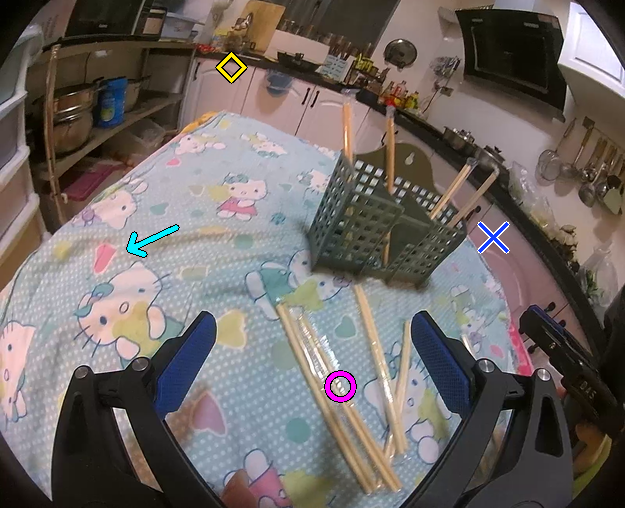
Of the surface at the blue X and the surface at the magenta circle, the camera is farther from the surface at the blue X.
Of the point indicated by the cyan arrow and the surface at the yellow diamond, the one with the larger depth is the surface at the yellow diamond.
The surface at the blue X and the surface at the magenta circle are 0.67 m apart.
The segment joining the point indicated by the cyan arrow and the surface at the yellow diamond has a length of 1.52 m.
